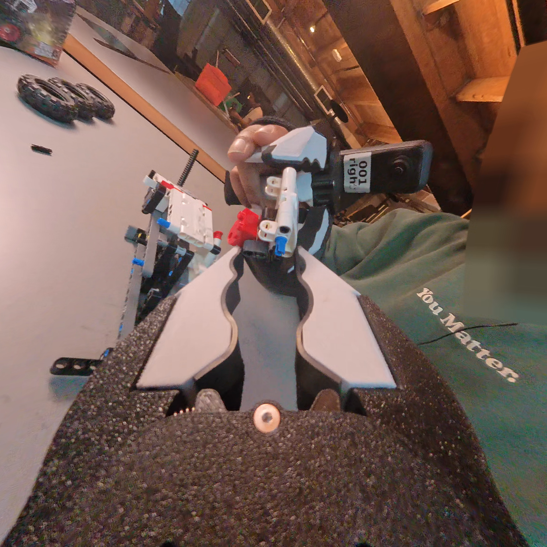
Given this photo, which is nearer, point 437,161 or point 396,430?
point 396,430

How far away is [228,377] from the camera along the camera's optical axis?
0.072 metres

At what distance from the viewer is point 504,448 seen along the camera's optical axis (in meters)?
0.194

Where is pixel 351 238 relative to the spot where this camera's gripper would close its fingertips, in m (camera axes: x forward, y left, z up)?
(0.317, -0.159, 0.056)

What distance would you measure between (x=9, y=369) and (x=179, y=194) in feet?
0.531

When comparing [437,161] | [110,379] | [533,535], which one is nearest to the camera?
[110,379]

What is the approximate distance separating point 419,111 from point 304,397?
15.964 feet

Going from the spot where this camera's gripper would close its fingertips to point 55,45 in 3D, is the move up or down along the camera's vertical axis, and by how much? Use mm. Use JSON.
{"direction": "up", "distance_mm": 355}

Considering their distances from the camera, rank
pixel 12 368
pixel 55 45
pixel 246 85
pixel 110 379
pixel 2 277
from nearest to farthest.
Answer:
pixel 110 379, pixel 12 368, pixel 2 277, pixel 55 45, pixel 246 85

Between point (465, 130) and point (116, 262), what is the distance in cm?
543.0

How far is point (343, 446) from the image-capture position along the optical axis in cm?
4.8

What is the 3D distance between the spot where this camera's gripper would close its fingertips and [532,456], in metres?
0.266

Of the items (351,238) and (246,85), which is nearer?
(351,238)

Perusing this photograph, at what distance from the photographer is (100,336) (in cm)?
16.7

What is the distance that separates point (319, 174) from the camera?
21.9 cm

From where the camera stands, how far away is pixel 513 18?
80.13 inches

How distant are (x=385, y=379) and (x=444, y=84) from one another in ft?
16.567

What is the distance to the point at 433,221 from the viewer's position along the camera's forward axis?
391mm

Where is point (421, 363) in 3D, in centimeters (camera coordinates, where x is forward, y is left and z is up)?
(6.9, -4.5, -2.7)

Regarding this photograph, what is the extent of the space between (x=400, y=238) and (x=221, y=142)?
80.1cm

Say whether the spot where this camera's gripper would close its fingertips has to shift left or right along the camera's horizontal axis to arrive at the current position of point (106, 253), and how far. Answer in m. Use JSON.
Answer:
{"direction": "left", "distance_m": 0.159}

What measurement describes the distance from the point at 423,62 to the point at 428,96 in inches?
18.16

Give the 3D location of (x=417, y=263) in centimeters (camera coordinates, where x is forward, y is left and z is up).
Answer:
(35.2, -22.1, 1.5)

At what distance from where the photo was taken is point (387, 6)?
2.860m

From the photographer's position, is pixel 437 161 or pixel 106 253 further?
pixel 437 161

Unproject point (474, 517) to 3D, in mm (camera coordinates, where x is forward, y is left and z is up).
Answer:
(39, -35, -42)

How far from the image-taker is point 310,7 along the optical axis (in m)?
4.308
